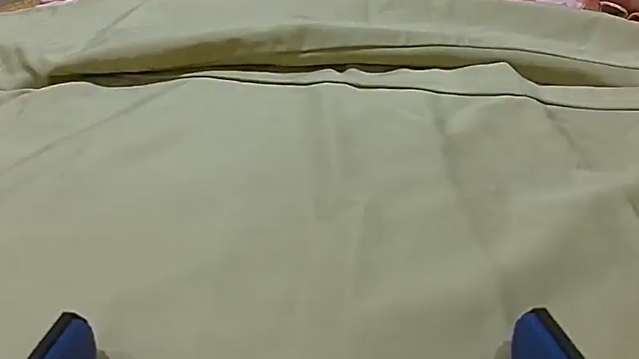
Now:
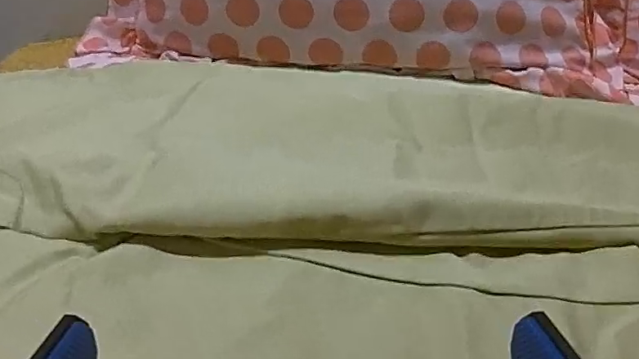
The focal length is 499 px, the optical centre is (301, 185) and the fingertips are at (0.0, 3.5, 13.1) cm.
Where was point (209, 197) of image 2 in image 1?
[136, 41]
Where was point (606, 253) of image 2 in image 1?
[476, 69]
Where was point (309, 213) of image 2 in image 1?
[210, 39]
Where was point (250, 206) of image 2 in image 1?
[168, 40]
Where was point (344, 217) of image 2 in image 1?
[237, 39]
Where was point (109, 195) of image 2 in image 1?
[61, 51]
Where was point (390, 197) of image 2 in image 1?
[277, 26]
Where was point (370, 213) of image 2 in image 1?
[257, 35]
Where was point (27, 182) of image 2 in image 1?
out of view
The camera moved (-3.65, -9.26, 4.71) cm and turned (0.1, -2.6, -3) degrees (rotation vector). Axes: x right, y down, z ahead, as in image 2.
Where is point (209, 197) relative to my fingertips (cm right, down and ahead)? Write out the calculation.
In image 1: (136, 41)
Lens distortion: too large to triangulate
Estimated depth ≈ 22.6 cm
Right of the camera = (x - centre x) * depth / focal length = (209 - 301) * 22.6 / 499 = -4.2 cm
Down from the camera = (y - centre y) * depth / focal length = (197 - 185) * 22.6 / 499 = 0.5 cm
From the fingertips = (right, down, depth) - fingertips = (-4.2, 0.5, 22.6) - (0.0, 3.5, 13.1) = (-4.2, -3.0, 9.5) cm
Between the fingers? no
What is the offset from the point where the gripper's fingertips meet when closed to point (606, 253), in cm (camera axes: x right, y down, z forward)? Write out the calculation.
In image 1: (476, 69)
Lens distortion: too large to triangulate
Estimated depth ≈ 20.8 cm
Right of the camera ≈ 14.8 cm
Down from the camera ≈ 3.3 cm
From the fingertips = (right, down, depth) - fingertips = (14.8, 3.3, 20.8) - (0.0, 3.5, 13.1) = (14.8, -0.2, 7.7) cm
Between the fingers? no
